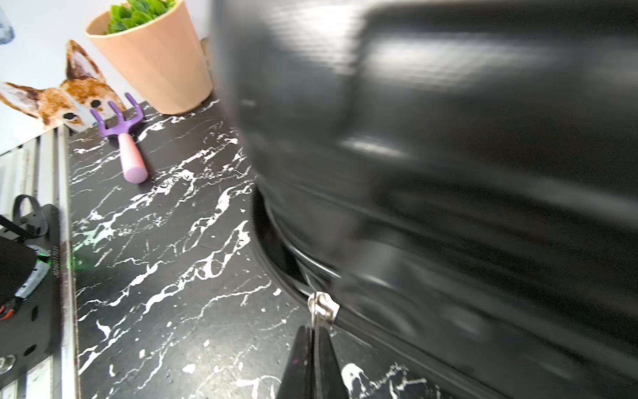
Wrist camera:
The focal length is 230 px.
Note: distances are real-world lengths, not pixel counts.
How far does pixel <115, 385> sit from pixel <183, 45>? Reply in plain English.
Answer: The 3D distance between pixel <183, 45> and pixel <115, 385> comes to 36.8 centimetres.
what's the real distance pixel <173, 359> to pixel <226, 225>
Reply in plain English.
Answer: Straight-line distance, pixel <173, 359> to pixel <226, 225>: 12.2 centimetres.
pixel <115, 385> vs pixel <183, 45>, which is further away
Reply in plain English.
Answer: Seen from the camera, of pixel <115, 385> and pixel <183, 45> the further one is pixel <183, 45>.
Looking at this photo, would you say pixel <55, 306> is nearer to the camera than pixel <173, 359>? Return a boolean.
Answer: false
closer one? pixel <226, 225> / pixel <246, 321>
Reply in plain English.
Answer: Checking pixel <226, 225> against pixel <246, 321>, the one with less depth is pixel <246, 321>.
